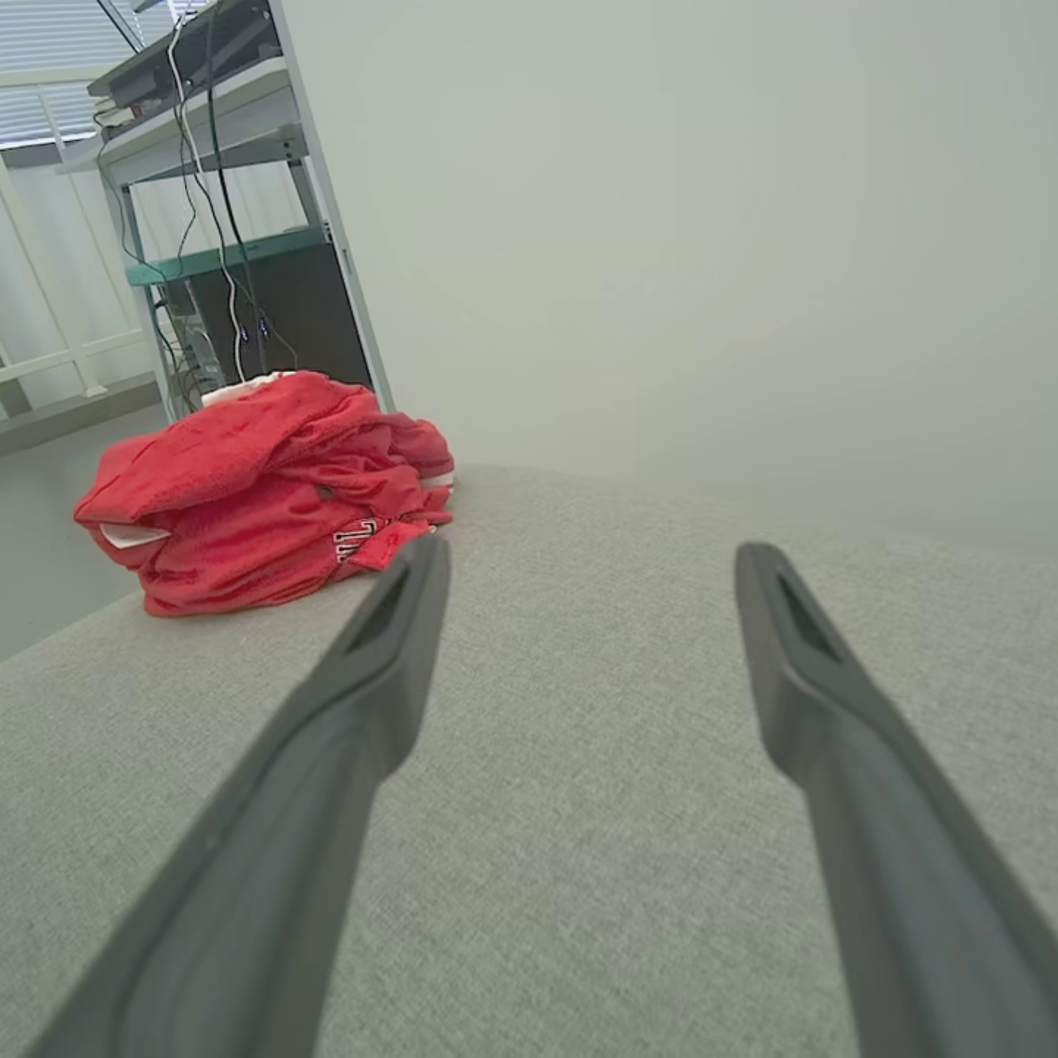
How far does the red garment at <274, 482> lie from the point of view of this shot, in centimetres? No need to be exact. Its depth is about 39 centimetres.
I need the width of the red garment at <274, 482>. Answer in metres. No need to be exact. It's about 0.11 metres across.
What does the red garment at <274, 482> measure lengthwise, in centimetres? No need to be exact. Somewhere around 20 centimetres.
